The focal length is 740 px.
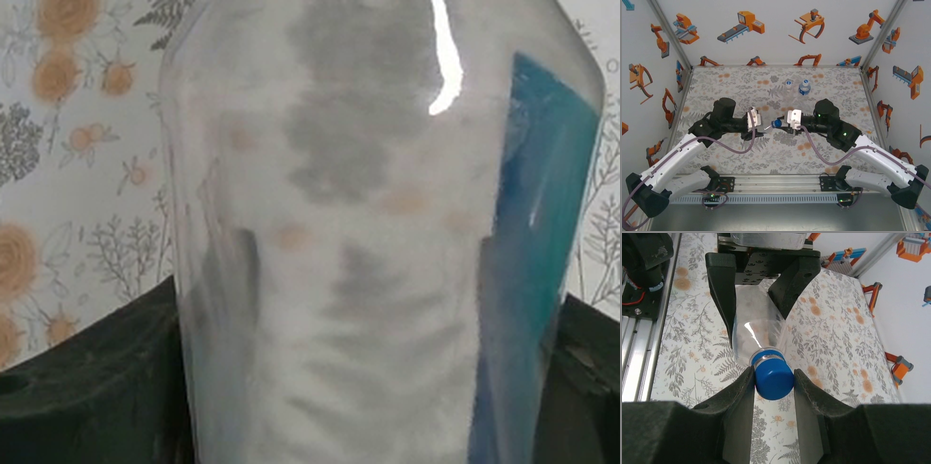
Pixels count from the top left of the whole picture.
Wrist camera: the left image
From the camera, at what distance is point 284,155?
78 millimetres

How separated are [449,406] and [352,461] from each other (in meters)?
0.013

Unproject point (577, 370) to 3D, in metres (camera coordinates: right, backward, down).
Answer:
(0.030, -0.082, 0.015)

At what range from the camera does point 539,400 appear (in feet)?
0.302

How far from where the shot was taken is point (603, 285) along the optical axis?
0.335 metres

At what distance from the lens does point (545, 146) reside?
81 mm

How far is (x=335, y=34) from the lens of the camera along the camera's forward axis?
7.6cm

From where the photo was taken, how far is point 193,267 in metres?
0.091

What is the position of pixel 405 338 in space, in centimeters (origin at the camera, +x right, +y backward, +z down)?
(1.1, -8.3, 1.2)

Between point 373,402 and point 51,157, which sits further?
point 51,157

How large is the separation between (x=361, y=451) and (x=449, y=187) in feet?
0.109

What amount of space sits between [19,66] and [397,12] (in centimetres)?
40.2

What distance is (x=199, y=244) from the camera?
0.089 m

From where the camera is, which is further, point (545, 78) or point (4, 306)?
point (4, 306)

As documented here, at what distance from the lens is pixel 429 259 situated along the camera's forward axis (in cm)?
8.0

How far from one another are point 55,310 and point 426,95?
36.3 cm

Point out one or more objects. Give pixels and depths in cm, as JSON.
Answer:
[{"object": "bottle", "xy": [369, 229], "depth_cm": 7.9}]
